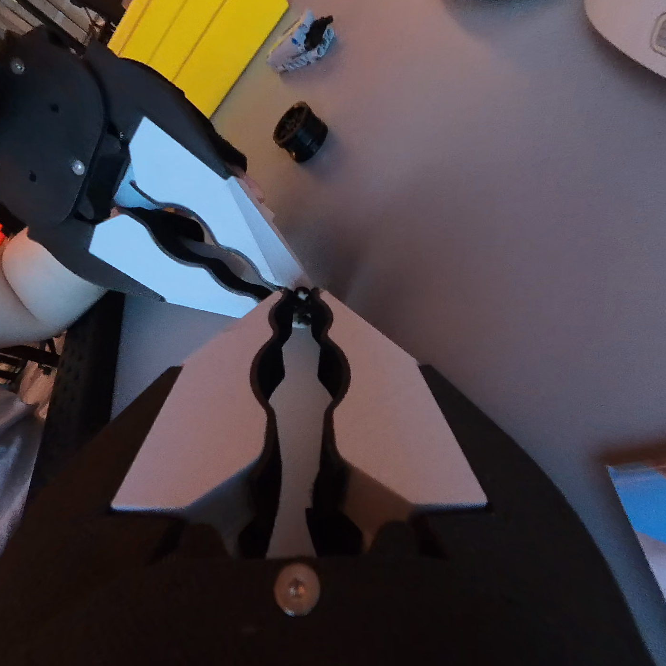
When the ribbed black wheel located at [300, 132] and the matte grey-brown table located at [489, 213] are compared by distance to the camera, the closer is the matte grey-brown table.
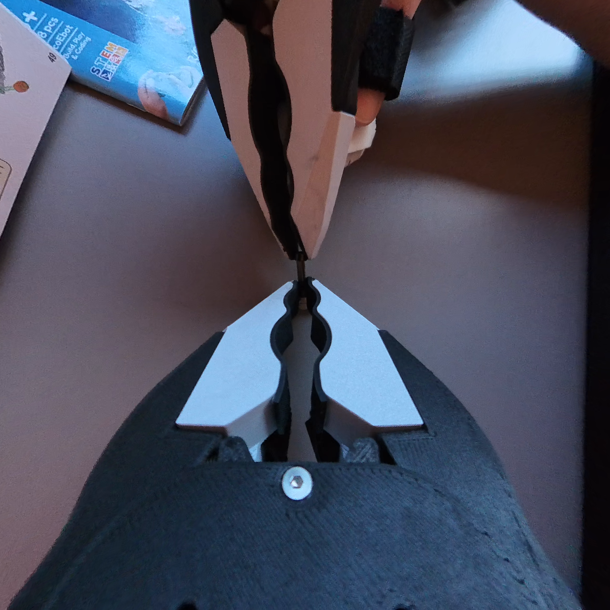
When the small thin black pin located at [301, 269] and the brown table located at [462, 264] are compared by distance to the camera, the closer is the small thin black pin.
